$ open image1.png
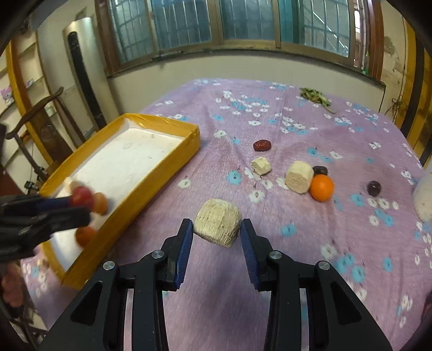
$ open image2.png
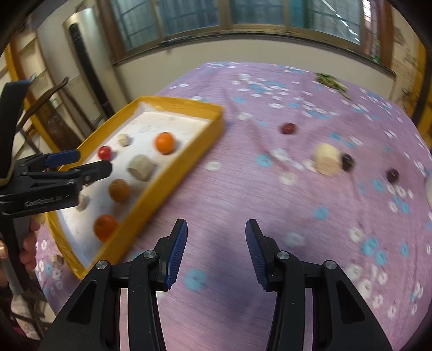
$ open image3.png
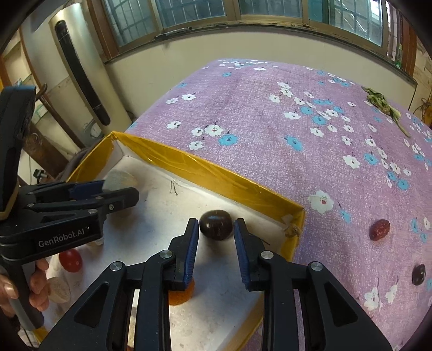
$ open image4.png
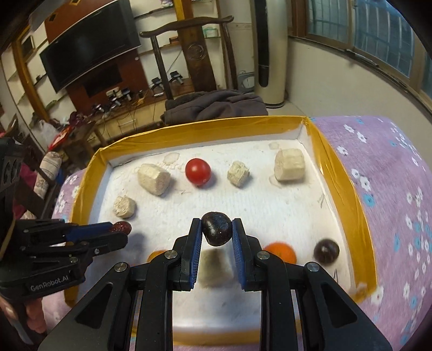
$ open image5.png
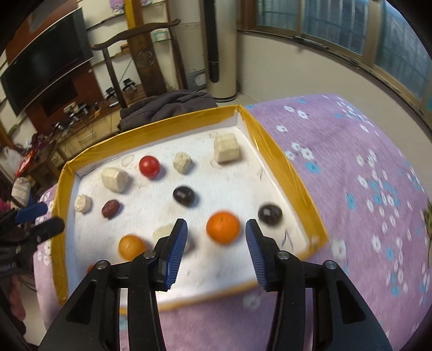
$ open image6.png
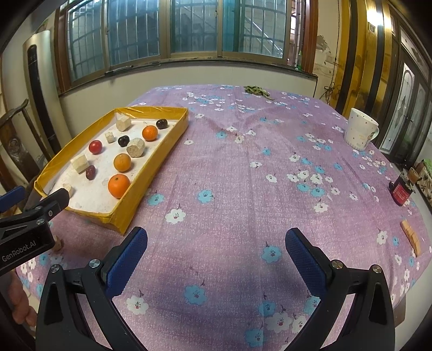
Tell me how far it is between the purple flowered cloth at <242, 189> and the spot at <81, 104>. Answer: 196.1 cm
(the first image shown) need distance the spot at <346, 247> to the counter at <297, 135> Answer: 22.3 cm
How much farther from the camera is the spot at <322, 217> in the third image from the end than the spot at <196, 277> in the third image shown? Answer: 3.6 cm
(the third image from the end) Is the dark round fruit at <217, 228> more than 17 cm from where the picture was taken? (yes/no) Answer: no
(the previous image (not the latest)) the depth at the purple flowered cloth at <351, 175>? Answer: 21.0 cm
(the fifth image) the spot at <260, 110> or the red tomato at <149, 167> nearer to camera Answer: the red tomato at <149, 167>
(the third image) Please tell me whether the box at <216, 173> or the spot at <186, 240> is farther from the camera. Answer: the box at <216, 173>
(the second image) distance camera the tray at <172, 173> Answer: 19.2 cm
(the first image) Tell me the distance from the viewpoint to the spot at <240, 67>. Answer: 103.0 cm
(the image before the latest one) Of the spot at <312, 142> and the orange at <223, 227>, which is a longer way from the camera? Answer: the spot at <312, 142>
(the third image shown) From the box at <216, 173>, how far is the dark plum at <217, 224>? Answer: 4.0 cm
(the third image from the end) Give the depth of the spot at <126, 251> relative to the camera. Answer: 15.6 cm
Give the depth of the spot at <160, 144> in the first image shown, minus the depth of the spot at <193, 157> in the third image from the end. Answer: 8.2 cm
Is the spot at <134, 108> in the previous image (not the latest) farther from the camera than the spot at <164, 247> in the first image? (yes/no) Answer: yes
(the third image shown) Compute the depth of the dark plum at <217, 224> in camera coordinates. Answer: 12.0 cm
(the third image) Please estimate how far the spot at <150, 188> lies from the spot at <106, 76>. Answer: 175.4 cm
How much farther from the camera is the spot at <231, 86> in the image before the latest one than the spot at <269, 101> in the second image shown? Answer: 135.7 cm
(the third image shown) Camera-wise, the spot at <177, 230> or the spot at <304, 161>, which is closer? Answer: the spot at <177, 230>
